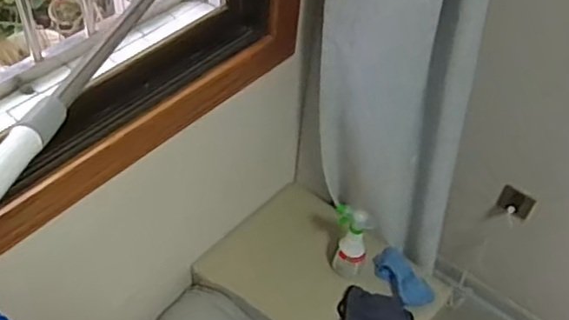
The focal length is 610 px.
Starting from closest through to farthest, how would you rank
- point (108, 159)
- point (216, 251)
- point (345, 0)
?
point (108, 159), point (345, 0), point (216, 251)

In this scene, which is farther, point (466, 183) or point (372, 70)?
point (466, 183)

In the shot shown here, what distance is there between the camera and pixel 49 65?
112.0 cm

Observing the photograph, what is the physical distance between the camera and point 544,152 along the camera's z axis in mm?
1579

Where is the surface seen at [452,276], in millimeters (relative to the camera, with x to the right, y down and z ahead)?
(501, 348, 1908)

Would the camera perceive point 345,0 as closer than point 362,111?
Yes

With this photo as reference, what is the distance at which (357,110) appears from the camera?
1332 millimetres

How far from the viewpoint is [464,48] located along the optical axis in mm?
1140

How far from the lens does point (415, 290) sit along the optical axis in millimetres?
1461

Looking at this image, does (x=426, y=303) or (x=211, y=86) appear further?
(x=426, y=303)

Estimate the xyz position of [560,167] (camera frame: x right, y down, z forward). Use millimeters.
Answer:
(669, 16, 1560)

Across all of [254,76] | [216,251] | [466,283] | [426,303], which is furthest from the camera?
[466,283]

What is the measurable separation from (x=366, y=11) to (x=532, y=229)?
35.02 inches

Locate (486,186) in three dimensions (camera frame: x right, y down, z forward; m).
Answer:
(0.546, 0.071, 1.729)

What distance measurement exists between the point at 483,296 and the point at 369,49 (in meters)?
0.999

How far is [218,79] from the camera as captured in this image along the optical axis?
1.198 metres

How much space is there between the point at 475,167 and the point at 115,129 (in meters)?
1.065

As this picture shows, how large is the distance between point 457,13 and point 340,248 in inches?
23.94

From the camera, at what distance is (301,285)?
1.651m

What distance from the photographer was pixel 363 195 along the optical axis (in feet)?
5.027

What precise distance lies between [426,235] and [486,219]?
0.341 m

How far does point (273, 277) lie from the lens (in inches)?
64.90

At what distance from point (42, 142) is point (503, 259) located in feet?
4.944
